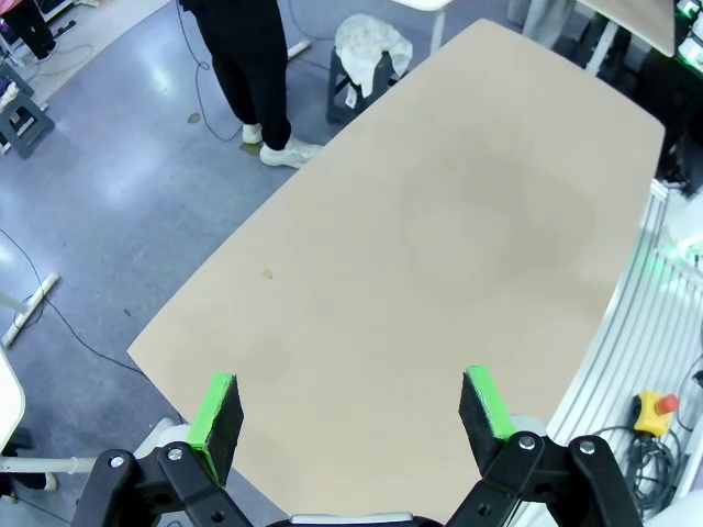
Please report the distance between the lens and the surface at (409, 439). around 53.2 cm
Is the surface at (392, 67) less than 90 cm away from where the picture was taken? no
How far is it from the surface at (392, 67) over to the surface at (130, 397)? around 178.2 cm
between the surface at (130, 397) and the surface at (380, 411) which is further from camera the surface at (130, 397)
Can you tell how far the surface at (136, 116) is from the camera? around 206.3 cm
